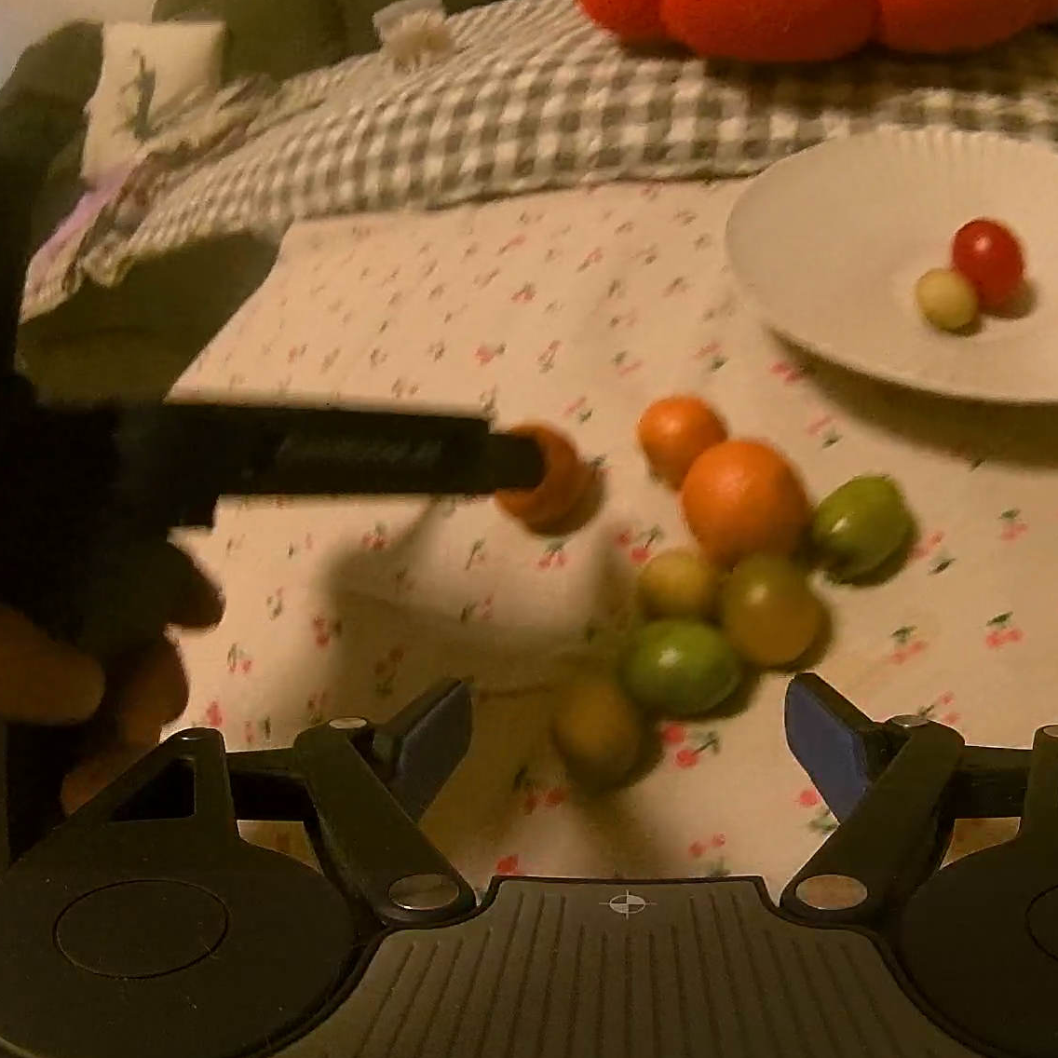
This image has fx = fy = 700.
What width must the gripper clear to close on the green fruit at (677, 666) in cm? 3.2
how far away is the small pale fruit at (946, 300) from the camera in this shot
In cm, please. 25.3
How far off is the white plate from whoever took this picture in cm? 29.5
